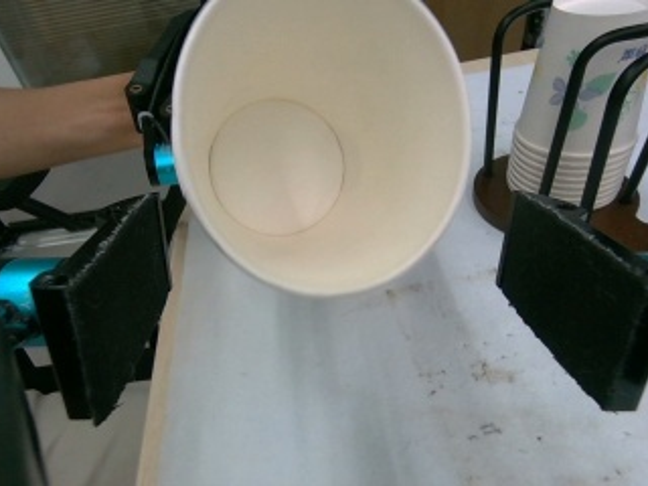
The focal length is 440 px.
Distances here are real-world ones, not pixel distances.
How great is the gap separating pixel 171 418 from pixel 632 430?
22.4 centimetres

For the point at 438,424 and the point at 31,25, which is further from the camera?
the point at 31,25

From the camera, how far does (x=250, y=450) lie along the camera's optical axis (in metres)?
0.216

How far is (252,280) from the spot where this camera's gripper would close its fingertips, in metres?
0.204

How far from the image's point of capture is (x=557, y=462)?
7.79 inches

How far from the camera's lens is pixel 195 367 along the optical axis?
0.257m

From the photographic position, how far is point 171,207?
363mm

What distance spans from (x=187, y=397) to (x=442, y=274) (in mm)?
174

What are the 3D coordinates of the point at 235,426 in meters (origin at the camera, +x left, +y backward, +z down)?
(0.046, -0.226, 0.095)

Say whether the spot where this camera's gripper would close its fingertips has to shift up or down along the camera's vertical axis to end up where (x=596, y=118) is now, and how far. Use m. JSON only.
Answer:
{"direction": "up", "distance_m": 0.079}

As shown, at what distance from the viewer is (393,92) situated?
0.409ft

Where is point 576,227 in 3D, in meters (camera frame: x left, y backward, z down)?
(-0.045, -0.082, -0.003)

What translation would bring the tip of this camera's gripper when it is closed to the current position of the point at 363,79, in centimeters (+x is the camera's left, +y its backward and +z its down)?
(-0.9, -1.5, -5.4)

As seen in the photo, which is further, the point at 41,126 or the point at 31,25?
the point at 31,25

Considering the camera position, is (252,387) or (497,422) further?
(252,387)

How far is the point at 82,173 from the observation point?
200.4 centimetres

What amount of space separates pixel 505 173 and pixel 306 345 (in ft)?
0.690

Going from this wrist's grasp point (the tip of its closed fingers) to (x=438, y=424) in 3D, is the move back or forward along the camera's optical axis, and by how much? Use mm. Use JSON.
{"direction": "forward", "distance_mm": 104}

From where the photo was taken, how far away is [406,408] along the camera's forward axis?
22.5 cm

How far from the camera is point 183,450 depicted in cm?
21.9

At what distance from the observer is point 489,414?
21.7 centimetres

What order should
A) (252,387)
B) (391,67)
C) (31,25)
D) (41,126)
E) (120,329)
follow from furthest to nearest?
1. (31,25)
2. (41,126)
3. (252,387)
4. (391,67)
5. (120,329)

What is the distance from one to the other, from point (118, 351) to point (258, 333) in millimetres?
199

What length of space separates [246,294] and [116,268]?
22.5 centimetres

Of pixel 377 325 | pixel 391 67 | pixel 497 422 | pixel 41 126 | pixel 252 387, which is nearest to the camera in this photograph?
pixel 391 67

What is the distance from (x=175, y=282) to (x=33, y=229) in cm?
166.2

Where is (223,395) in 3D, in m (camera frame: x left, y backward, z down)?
(0.056, -0.241, 0.085)
